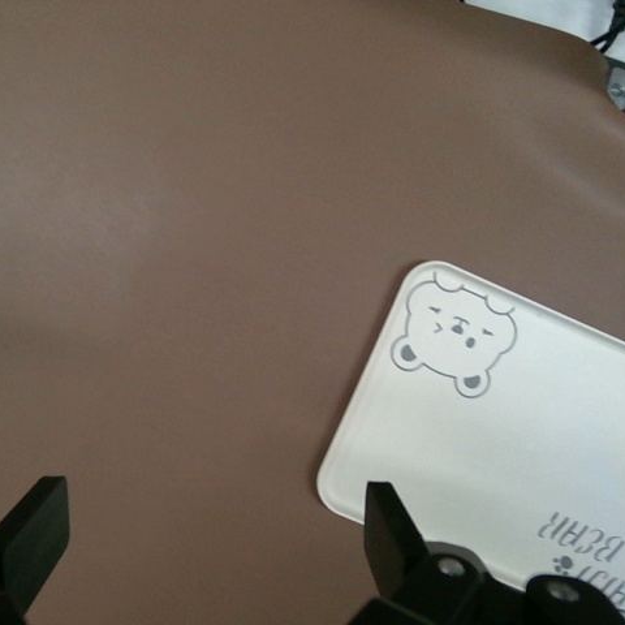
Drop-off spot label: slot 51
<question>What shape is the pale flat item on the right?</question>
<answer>It looks like a rectangle with rounded corners.</answer>
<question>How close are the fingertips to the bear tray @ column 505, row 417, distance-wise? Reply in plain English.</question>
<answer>The gap from the gripper tips to the bear tray @ column 505, row 417 is around 431 mm.</answer>
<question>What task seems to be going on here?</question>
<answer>Possibly reaching for or placing something on a tray, though it's not clear</answer>
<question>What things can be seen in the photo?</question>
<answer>A white tray with a bear drawing, a brown surface, black gripper fingers, and a bit of dark cord</answer>
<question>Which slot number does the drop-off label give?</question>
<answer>Slot 51</answer>
